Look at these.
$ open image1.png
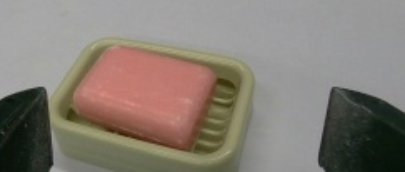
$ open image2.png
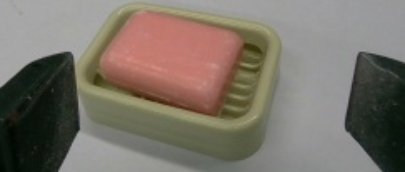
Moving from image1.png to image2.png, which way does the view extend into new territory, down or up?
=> down
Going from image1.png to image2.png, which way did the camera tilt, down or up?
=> down
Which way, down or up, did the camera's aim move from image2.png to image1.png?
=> up
